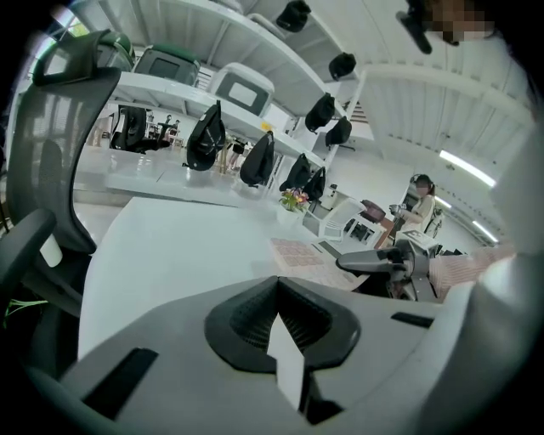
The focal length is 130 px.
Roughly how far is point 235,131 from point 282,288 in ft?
3.71

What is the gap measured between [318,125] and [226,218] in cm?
72.3

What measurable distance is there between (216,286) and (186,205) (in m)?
0.28

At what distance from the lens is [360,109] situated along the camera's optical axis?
257.1 cm

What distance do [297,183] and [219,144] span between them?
0.46 m

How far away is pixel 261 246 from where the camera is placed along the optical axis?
0.33 metres

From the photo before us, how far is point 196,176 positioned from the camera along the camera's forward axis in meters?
0.70

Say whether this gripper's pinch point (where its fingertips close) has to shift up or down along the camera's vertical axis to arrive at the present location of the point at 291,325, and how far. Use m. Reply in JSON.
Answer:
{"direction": "down", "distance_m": 0.037}

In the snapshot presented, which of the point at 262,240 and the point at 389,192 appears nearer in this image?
the point at 262,240

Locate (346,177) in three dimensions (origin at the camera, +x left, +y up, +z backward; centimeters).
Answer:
(-237.2, 126.8, -382.7)

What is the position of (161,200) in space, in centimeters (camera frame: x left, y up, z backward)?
(32.9, 4.3, -30.5)

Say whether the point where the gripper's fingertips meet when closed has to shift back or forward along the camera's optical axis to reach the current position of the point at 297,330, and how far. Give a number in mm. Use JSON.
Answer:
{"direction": "back", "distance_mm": 31}

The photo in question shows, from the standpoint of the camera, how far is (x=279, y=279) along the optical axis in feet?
0.33

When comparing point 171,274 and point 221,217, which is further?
point 221,217

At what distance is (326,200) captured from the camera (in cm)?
421.6

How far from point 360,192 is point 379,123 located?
2.10 m

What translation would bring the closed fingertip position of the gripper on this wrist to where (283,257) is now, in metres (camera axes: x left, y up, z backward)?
(-0.005, -0.007, -0.066)

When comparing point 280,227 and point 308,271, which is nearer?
point 308,271

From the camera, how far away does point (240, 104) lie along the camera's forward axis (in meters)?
0.48

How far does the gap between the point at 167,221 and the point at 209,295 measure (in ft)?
0.92

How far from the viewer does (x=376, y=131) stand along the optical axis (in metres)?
2.13

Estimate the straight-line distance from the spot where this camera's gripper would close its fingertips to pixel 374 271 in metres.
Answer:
0.16

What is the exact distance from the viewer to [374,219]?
1431 millimetres

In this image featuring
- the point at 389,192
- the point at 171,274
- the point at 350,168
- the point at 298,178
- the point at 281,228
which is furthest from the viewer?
the point at 350,168

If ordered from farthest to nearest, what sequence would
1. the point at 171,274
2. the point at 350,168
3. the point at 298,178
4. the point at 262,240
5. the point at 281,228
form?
1. the point at 350,168
2. the point at 298,178
3. the point at 281,228
4. the point at 262,240
5. the point at 171,274

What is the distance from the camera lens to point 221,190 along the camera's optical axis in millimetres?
661

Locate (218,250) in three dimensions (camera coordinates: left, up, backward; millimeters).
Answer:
(119, -74, -255)
